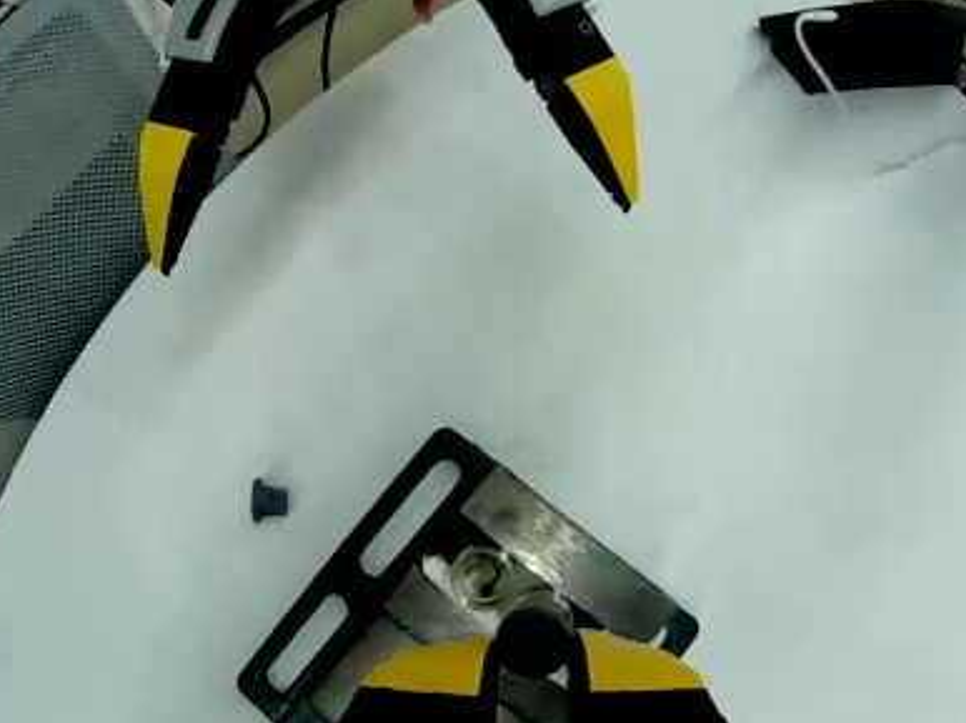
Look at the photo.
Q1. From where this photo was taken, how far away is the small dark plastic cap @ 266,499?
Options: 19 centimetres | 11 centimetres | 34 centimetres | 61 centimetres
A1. 19 centimetres

